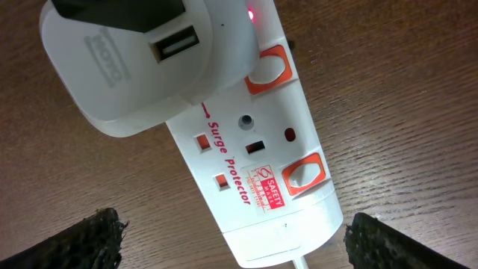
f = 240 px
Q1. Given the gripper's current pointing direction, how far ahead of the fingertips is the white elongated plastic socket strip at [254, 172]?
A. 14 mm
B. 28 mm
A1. B

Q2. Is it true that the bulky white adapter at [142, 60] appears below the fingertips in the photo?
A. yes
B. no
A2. B

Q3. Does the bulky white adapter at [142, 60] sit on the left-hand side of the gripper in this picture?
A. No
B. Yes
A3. B

